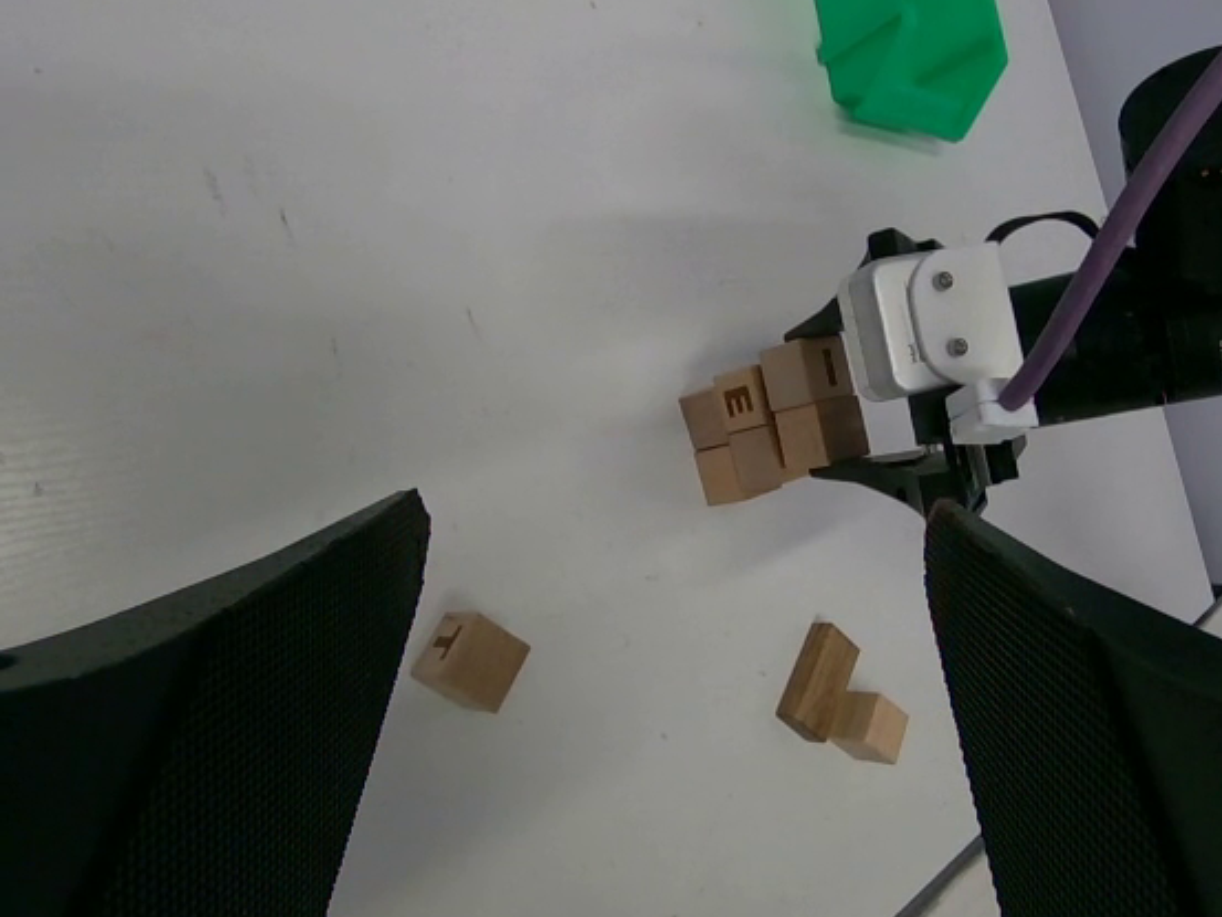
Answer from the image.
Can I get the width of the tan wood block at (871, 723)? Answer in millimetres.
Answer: 40 millimetres
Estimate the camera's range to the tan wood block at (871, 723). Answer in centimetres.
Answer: 47.7 centimetres
